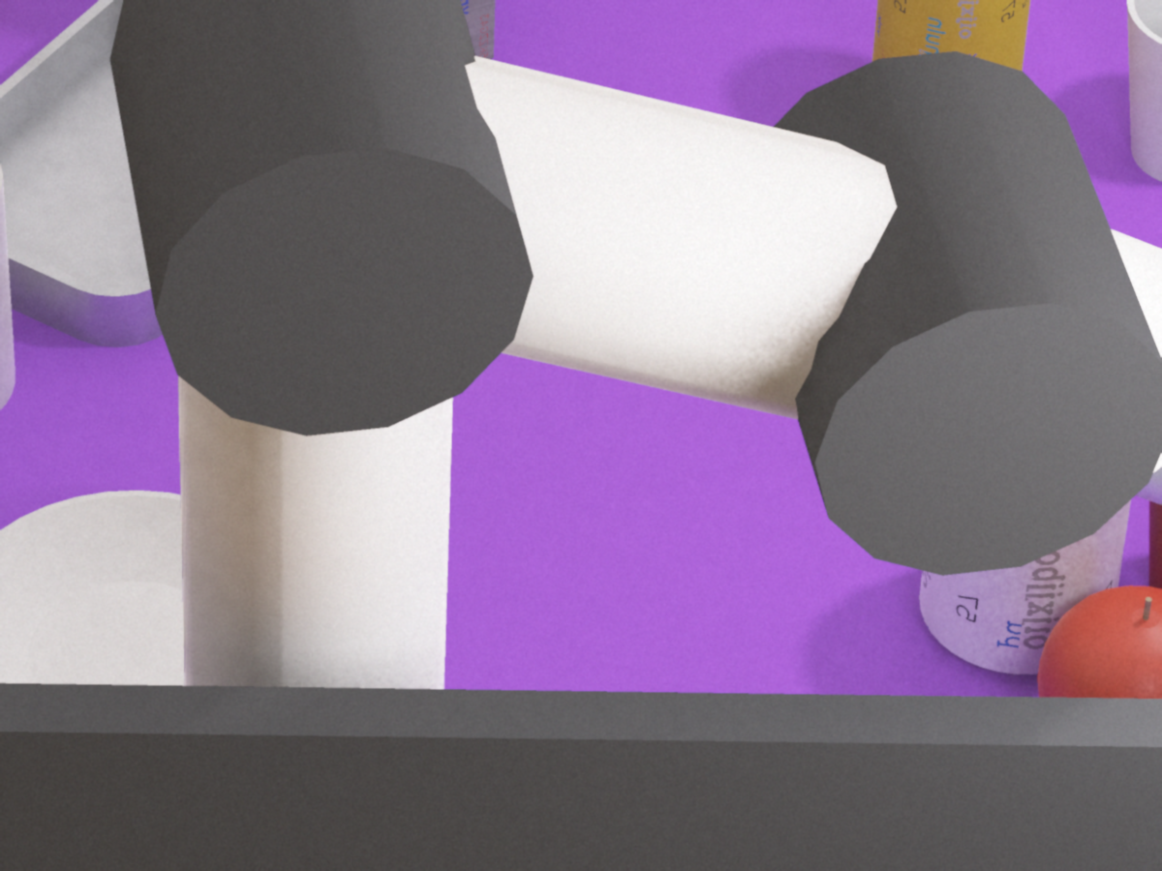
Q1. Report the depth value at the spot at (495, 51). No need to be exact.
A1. 2.3 m.

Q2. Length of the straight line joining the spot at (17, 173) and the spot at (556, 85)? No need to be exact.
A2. 0.8 m.

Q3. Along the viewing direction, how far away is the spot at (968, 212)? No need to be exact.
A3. 1.4 m.

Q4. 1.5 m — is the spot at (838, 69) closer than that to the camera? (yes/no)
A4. No.

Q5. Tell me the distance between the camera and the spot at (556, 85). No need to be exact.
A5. 1.4 m.

